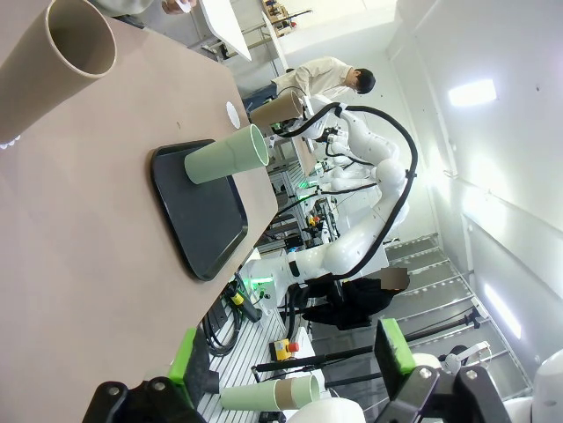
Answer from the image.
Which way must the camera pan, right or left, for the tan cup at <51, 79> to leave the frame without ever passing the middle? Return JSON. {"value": "right"}
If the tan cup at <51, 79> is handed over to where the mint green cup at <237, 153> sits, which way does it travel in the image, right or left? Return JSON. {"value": "right"}
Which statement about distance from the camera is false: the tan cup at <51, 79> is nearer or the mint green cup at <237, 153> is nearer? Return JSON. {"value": "the mint green cup is nearer"}
